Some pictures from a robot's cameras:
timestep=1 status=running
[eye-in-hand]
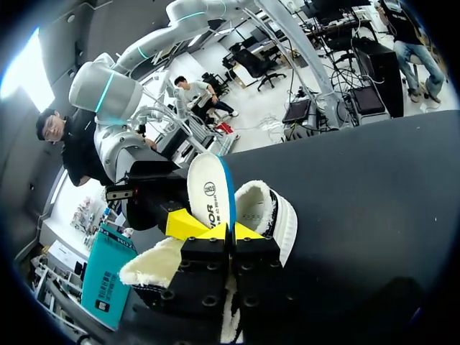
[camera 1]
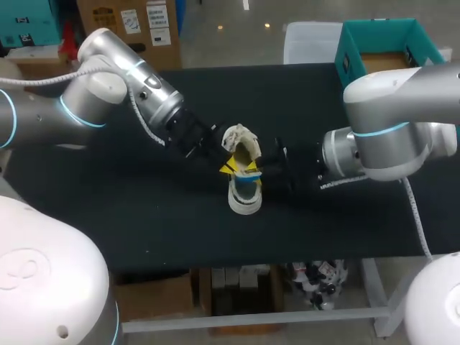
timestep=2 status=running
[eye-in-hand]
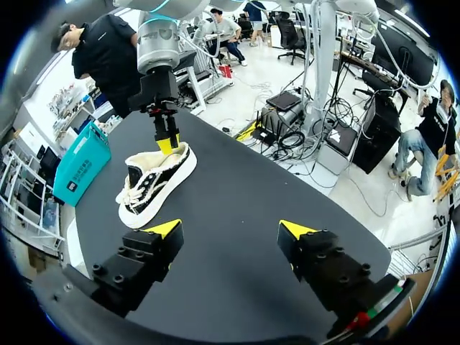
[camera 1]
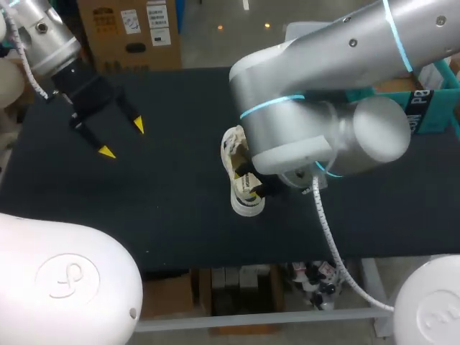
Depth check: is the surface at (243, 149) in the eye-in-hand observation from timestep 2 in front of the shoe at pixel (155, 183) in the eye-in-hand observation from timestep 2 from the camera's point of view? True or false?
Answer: False.
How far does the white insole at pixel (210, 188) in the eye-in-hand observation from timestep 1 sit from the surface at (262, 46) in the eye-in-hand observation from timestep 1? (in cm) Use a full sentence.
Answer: The estimated distance from the white insole at pixel (210, 188) in the eye-in-hand observation from timestep 1 to the surface at (262, 46) in the eye-in-hand observation from timestep 1 is 400.9 centimeters.
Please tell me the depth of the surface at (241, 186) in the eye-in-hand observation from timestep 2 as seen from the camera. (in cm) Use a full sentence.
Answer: The estimated depth of the surface at (241, 186) in the eye-in-hand observation from timestep 2 from the camera is 32.9 centimeters.
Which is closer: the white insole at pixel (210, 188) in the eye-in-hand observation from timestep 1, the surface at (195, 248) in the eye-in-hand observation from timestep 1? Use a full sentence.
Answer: In the comparison between the white insole at pixel (210, 188) in the eye-in-hand observation from timestep 1 and the surface at (195, 248) in the eye-in-hand observation from timestep 1, the closer to the camera is the surface at (195, 248) in the eye-in-hand observation from timestep 1.
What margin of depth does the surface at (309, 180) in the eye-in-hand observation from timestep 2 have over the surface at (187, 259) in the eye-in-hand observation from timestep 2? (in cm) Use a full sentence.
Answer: The difference in camera distance, the surface at (309, 180) in the eye-in-hand observation from timestep 2 minus the surface at (187, 259) in the eye-in-hand observation from timestep 2, is 71.9 centimeters.
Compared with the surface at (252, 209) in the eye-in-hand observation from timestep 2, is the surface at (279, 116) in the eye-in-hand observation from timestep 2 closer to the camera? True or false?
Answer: False.
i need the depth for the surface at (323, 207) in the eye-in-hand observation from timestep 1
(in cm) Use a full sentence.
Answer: Along the camera's viewing axis, the surface at (323, 207) in the eye-in-hand observation from timestep 1 is 13.9 centimeters out.
